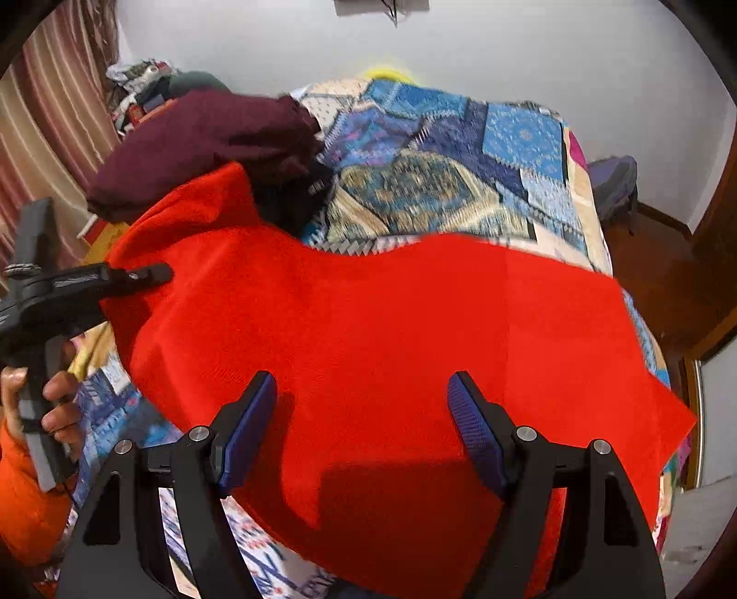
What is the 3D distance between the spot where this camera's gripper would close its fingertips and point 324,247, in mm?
231

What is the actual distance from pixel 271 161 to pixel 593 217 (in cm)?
58.0

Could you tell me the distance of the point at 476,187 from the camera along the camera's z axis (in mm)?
333

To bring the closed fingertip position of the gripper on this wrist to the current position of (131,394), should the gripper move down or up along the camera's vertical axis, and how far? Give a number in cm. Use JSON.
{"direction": "down", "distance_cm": 8.9}

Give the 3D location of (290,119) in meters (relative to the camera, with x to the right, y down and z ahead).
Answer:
(-0.071, -0.189, 0.239)

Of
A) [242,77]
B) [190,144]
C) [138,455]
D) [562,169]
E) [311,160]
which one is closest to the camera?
[138,455]

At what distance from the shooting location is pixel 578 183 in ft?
1.43

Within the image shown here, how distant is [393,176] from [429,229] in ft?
0.32

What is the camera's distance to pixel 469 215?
0.25 m

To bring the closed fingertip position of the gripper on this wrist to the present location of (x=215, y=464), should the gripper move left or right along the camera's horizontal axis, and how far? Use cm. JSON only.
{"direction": "left", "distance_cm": 4.0}

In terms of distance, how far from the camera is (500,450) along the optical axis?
0.214 ft

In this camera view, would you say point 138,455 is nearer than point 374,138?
Yes

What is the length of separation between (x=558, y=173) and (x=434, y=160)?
13.51 inches

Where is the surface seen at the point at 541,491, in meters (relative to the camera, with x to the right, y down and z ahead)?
(0.043, 0.045, 0.047)

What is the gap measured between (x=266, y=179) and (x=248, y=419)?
0.27 metres

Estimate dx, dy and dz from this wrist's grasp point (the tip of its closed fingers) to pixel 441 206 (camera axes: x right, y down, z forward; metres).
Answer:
(0.079, -0.134, 0.132)

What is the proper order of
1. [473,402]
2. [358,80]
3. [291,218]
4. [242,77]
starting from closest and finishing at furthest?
[473,402]
[291,218]
[358,80]
[242,77]

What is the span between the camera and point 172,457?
57 mm

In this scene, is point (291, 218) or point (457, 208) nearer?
point (457, 208)

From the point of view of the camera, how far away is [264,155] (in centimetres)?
25.0

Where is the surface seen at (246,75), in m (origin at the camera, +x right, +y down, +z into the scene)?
(-0.614, -1.240, 1.065)

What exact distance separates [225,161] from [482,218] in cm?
25.6

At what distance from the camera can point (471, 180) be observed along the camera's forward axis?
33.5 centimetres

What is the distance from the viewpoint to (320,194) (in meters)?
0.35

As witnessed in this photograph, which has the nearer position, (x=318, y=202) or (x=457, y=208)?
(x=457, y=208)

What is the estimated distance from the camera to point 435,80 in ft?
3.14

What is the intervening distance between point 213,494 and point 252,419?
3.5 cm
